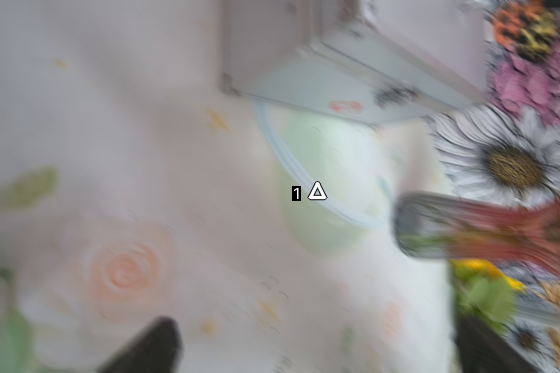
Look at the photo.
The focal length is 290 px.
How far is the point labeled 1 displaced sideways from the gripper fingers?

Left by 3 millimeters.

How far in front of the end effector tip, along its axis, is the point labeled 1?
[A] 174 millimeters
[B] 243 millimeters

[B] 243 millimeters

